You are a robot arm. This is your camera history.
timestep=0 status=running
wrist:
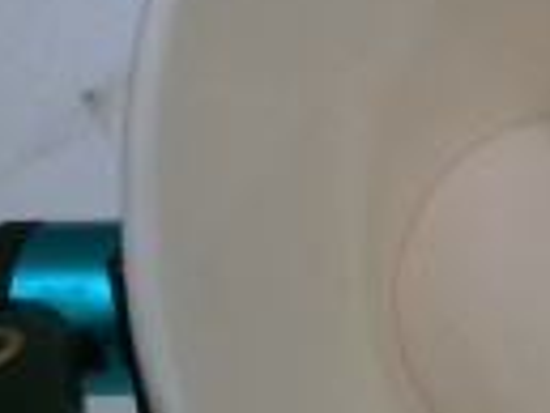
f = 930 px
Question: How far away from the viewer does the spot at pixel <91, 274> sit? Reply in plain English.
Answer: About 0.079 meters.

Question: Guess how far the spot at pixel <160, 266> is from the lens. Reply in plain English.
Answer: The spot at pixel <160, 266> sits about 0.071 meters away.

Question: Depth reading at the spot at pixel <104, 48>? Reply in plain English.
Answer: Roughly 0.253 meters from the viewpoint.

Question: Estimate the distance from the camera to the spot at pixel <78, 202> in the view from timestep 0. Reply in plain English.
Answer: Somewhere near 0.234 meters.

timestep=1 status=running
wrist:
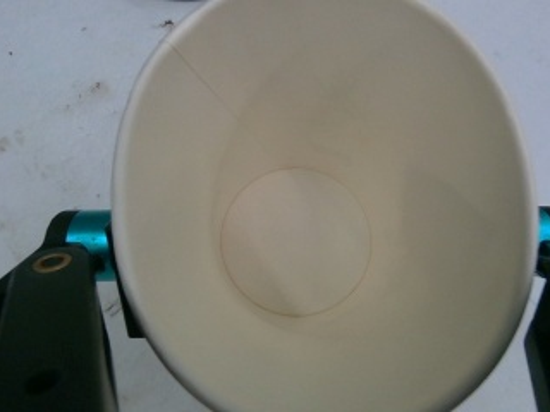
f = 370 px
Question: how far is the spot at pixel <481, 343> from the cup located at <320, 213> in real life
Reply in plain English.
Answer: ~0.068 meters

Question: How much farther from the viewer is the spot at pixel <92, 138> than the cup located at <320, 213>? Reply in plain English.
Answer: Just about 0.044 meters.

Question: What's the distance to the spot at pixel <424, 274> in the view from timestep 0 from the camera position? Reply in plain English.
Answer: The camera is 0.112 meters from the spot at pixel <424, 274> in the view from timestep 0.

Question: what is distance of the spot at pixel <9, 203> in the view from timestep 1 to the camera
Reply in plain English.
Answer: Around 0.160 meters.

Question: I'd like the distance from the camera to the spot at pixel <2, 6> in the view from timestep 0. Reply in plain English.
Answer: Around 0.266 meters.

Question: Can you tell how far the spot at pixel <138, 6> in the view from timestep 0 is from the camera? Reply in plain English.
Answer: 0.256 meters from the camera.

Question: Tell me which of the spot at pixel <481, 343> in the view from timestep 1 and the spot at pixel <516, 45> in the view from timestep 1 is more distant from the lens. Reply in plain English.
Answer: The spot at pixel <516, 45> in the view from timestep 1 lies farther out.

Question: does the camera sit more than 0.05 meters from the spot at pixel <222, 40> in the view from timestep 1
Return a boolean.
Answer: True

